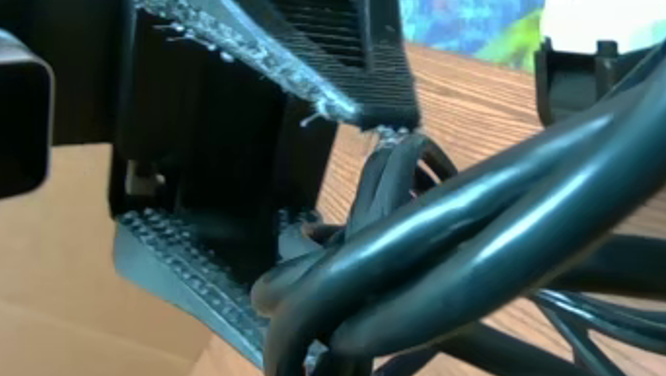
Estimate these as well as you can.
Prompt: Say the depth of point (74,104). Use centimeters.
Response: Roughly 19 centimeters

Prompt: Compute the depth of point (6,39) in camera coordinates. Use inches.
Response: Roughly 6 inches

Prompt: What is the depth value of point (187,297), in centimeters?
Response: Roughly 17 centimeters

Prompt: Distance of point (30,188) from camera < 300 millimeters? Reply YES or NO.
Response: YES

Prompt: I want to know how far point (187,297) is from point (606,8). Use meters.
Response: Roughly 0.29 meters

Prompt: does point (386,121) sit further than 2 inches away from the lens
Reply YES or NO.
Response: YES

